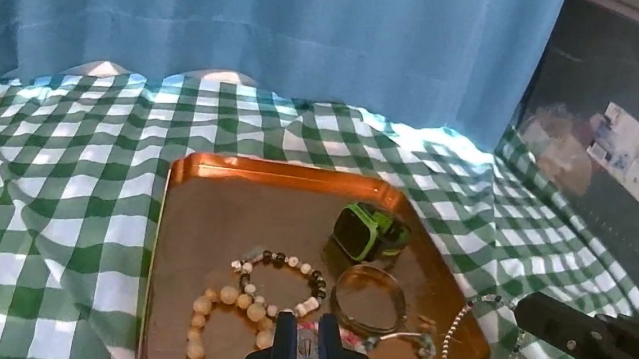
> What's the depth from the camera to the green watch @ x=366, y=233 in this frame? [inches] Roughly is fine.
11in, roughly.
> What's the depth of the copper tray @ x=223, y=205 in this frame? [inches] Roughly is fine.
12in, roughly.
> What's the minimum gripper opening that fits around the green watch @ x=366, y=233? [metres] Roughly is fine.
0.06m wide.
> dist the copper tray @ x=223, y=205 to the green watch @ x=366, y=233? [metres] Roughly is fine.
Somewhere around 0.13m.
